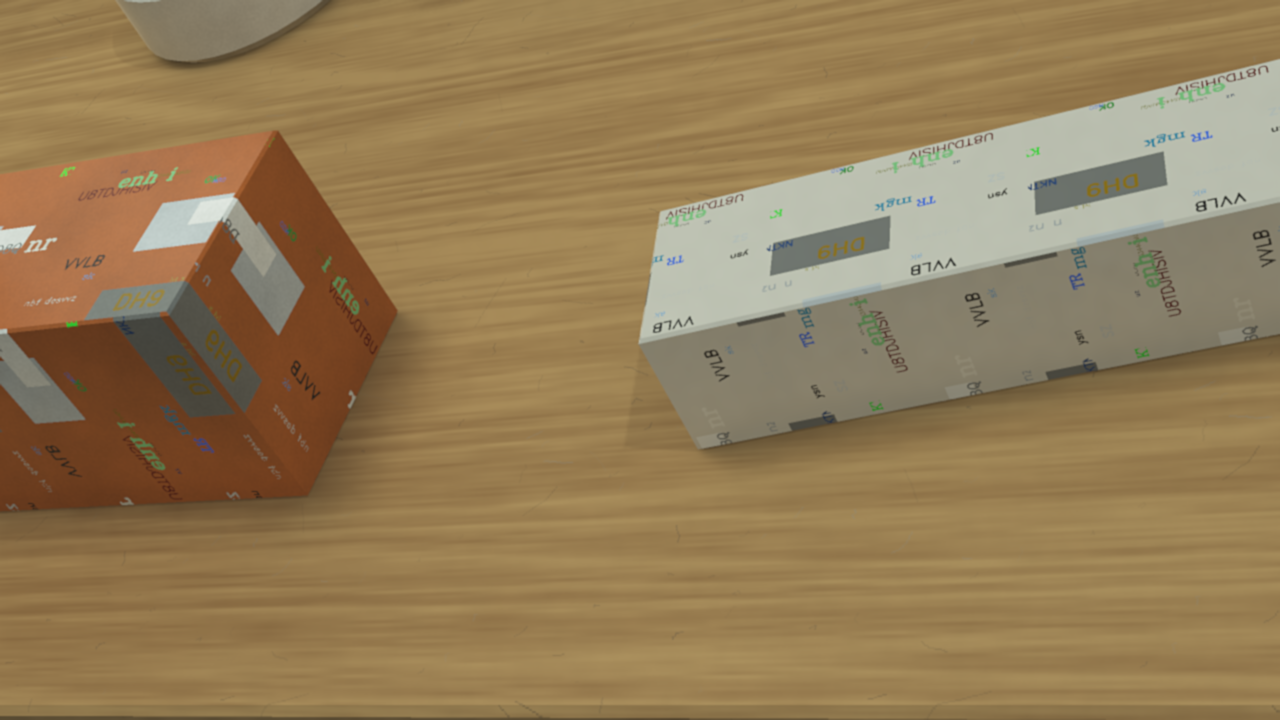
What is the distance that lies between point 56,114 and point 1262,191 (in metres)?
0.487

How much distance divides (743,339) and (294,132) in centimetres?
26.6

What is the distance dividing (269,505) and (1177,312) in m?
0.241

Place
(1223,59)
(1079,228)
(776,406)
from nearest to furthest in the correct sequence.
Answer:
(1079,228), (776,406), (1223,59)

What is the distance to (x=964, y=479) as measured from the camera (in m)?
0.433

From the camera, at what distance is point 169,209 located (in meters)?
0.512

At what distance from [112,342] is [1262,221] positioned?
0.899 ft

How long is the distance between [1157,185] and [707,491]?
124 mm

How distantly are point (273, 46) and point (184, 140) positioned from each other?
0.166 ft

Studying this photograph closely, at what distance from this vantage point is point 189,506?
1.765 feet

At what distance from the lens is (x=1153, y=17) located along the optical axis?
0.520 m

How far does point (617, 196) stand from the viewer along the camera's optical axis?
0.560 m

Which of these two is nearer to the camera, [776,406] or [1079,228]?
[1079,228]

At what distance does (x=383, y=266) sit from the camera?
58.2 cm

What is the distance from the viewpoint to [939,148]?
1.491ft

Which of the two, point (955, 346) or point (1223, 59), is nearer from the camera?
point (955, 346)

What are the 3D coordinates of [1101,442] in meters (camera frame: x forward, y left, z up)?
(0.425, -0.099, -0.018)

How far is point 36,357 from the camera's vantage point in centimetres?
50.7

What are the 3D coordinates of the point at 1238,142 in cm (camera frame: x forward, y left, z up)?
(41.6, -12.6, 4.6)

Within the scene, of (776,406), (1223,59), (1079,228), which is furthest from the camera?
(1223,59)

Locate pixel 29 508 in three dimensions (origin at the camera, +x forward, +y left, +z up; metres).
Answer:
(0.565, 0.174, -0.042)

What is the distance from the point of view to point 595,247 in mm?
547

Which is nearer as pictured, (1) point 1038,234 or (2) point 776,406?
(1) point 1038,234
